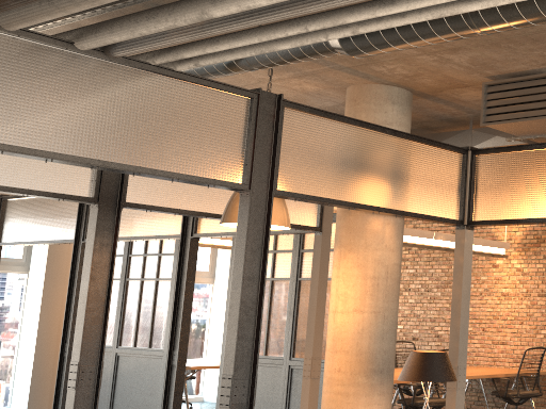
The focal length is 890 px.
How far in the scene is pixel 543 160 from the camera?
254 inches

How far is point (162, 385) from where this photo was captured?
11.6 m

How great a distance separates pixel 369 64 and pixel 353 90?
2.04 feet

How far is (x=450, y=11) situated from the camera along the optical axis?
385cm

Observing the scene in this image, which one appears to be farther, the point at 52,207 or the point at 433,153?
the point at 52,207

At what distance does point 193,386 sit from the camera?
15.4 m

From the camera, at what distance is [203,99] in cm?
560

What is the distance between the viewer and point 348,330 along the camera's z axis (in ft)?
21.5

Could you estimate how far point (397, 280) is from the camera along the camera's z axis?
6681 millimetres

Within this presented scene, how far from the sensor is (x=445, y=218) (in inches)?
267

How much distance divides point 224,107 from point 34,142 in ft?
3.56

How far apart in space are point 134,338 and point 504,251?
4.76 metres

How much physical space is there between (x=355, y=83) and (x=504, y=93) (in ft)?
4.00

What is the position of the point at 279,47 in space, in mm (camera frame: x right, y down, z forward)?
(35, -792, 4735)

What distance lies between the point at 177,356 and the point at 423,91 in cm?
410

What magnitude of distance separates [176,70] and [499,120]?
2.20 m

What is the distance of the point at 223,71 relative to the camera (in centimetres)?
566

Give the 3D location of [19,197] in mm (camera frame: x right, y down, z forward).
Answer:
(-2843, -102, 12525)

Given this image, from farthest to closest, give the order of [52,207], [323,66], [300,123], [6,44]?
[52,207] > [323,66] > [300,123] > [6,44]

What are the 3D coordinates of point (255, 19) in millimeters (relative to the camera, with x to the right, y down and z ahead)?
(-73, -836, 4282)

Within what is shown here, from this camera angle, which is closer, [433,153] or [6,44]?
[6,44]

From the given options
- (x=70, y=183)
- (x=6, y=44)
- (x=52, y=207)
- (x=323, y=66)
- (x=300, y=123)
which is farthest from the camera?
(x=52, y=207)

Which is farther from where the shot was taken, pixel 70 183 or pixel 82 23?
pixel 70 183
